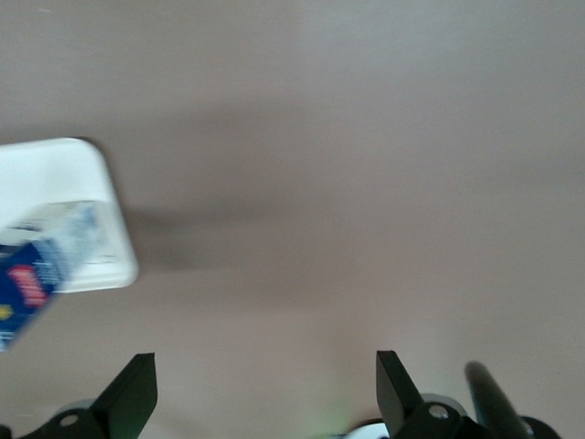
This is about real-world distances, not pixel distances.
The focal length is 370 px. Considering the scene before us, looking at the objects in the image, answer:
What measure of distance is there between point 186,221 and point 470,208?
0.385 meters

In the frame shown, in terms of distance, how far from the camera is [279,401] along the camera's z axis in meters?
0.639

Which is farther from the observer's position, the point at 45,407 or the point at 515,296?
the point at 45,407

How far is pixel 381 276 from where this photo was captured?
1.777 feet

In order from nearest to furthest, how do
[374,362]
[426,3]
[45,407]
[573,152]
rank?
1. [426,3]
2. [573,152]
3. [374,362]
4. [45,407]

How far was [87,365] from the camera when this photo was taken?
62.1 cm

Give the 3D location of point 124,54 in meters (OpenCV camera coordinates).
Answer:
(-0.199, -0.195, 0.438)

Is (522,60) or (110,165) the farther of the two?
(110,165)

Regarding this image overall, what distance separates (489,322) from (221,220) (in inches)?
17.00

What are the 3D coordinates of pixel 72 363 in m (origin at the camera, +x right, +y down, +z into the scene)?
(-0.370, 0.242, 0.620)

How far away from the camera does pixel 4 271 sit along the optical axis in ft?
1.165

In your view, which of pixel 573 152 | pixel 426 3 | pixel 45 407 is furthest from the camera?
pixel 45 407

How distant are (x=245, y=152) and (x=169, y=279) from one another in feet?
0.738

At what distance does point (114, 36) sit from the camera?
1.415 ft

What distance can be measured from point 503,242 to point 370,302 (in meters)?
0.204

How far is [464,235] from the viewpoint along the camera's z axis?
513 mm

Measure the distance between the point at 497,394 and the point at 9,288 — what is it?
415 mm

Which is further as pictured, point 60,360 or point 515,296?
point 60,360

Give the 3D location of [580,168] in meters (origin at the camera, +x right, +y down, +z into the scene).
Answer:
(0.369, -0.066, 0.475)

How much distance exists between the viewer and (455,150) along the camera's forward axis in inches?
18.51

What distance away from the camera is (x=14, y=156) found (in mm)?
482

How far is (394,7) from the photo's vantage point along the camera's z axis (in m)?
0.414

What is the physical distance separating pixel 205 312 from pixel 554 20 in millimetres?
581
